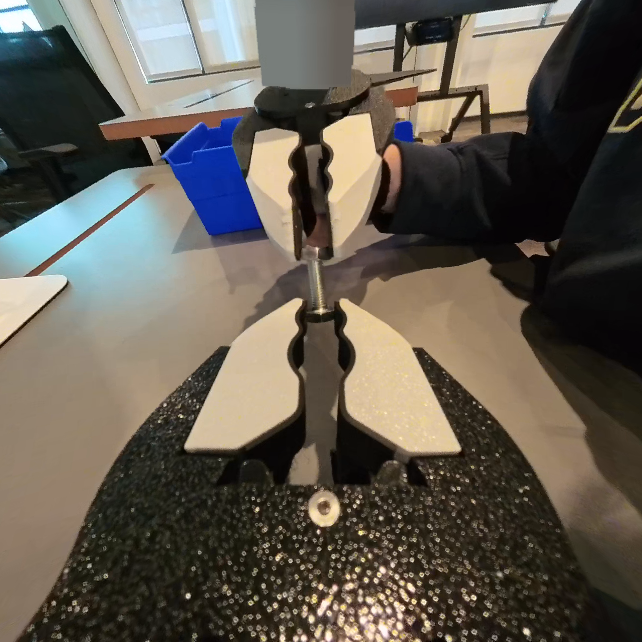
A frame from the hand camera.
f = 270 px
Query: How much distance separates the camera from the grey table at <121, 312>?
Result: Roughly 27.9 cm
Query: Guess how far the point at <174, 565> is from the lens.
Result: Roughly 4.3 cm
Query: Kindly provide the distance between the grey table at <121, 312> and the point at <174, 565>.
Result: Roughly 30.3 cm
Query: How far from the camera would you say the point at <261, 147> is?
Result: Roughly 15.0 cm
